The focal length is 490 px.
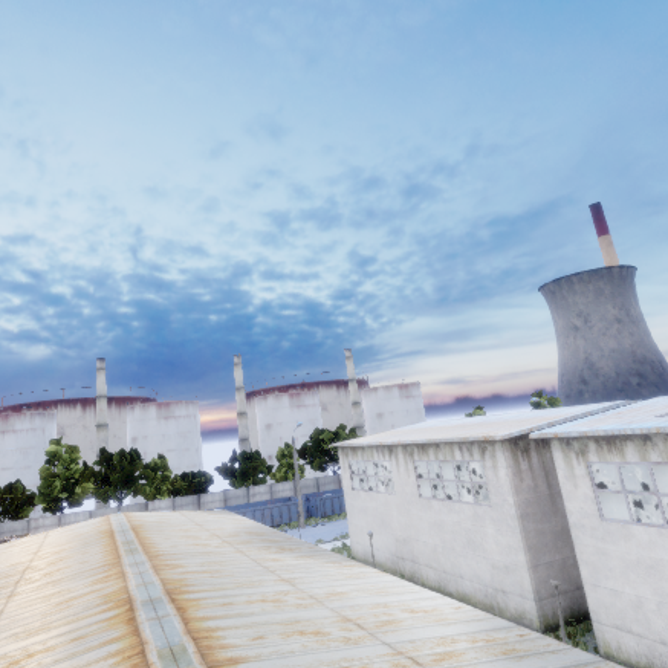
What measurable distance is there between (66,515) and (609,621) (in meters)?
48.7

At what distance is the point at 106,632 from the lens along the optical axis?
31.5ft

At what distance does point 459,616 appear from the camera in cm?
1075

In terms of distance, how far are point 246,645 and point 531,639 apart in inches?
202

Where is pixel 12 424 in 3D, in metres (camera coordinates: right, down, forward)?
(-50.96, 14.61, 72.44)

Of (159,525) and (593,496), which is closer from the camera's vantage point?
(593,496)

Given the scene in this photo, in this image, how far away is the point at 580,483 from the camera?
2003 cm

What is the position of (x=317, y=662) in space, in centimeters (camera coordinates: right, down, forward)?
(-34, 527, 805)

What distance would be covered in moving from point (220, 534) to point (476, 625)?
1346 centimetres

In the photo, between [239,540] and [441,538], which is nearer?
[239,540]

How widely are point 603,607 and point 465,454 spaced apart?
7.86 m

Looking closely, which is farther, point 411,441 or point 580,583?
point 411,441

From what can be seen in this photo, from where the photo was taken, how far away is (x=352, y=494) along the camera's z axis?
1409 inches

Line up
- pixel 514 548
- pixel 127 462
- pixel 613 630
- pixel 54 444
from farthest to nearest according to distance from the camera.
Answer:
pixel 127 462 > pixel 54 444 > pixel 514 548 > pixel 613 630

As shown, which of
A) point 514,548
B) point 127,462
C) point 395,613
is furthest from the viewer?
point 127,462

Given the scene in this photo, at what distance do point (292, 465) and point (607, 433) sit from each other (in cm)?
5121

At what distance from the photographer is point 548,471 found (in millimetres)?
24198

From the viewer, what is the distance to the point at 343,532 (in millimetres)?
45798

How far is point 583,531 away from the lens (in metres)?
20.0

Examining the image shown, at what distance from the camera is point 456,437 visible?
83.2 feet

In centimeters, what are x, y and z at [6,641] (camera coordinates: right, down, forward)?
(-714, 671, 1013)

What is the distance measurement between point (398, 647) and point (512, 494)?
15.7m

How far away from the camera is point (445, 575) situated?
27138mm
